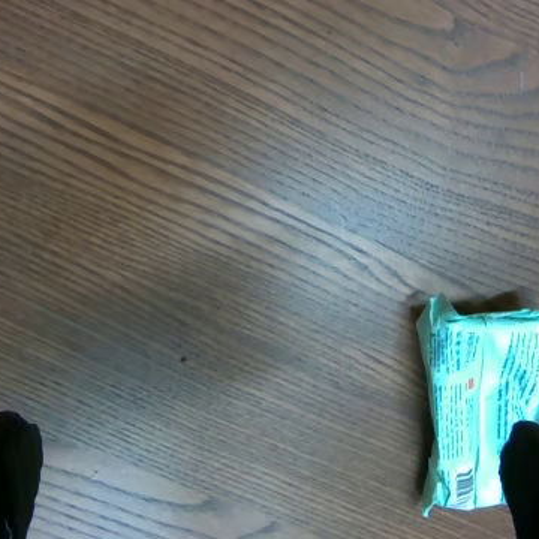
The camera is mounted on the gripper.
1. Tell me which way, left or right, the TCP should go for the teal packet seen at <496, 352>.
The teal packet? right.
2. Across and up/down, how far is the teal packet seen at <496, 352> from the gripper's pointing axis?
In the tool frame, pointing the fingers straight at the teal packet seen at <496, 352> calls for a shift of 114 mm to the right and 69 mm down.
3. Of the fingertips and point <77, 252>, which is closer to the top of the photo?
Point <77, 252> is nearer the top of the photo than the fingertips.
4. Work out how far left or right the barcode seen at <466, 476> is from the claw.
For the barcode seen at <466, 476>: 104 mm to the right.
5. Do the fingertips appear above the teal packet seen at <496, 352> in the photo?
No.
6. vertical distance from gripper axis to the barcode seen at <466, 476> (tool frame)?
About 134 mm down.
